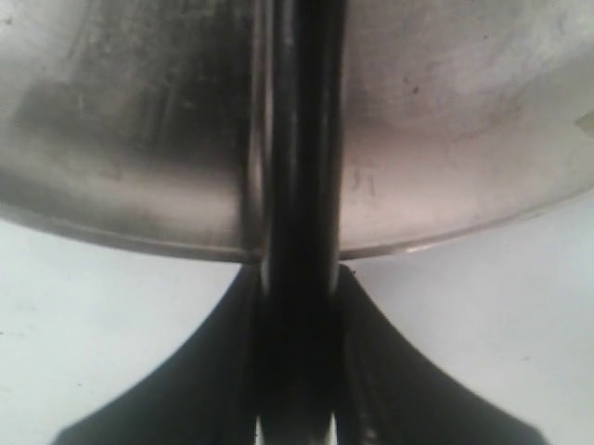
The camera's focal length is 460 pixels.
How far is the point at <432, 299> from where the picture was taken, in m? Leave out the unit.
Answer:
0.151
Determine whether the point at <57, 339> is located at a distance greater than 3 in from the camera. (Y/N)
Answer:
Y
